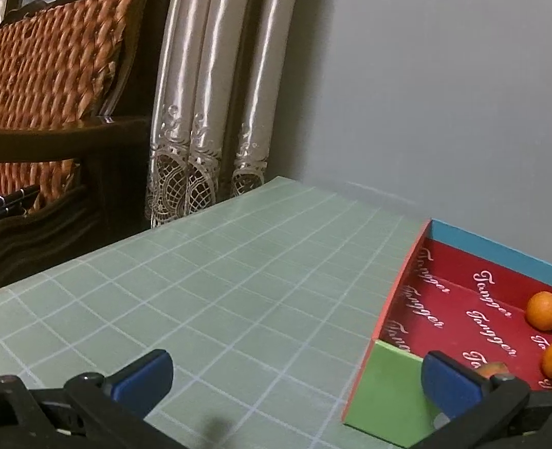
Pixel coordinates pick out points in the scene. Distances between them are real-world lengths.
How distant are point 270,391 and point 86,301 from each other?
5.66 inches

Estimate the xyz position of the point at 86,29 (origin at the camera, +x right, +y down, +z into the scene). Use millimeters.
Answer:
(-396, -414, 656)

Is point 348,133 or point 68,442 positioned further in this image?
point 348,133

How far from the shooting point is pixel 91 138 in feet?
1.821

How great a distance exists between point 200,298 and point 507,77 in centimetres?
52.4

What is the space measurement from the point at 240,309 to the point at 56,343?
131mm

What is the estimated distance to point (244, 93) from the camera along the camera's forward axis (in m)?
0.584

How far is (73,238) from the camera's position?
614mm

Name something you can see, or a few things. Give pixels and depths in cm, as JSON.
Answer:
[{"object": "wooden bench", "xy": [26, 84], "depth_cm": 76.3}]

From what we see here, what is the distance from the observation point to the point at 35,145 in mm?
452

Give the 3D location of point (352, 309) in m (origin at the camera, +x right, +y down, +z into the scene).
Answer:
(0.060, 0.066, 0.289)

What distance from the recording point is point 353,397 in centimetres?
17.2

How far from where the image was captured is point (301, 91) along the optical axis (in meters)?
0.638

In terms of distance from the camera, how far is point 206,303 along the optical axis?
27.1 cm

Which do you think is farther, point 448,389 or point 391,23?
point 391,23

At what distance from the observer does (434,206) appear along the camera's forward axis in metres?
0.572

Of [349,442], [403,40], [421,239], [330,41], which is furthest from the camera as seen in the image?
[330,41]

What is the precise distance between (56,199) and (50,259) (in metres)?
0.112
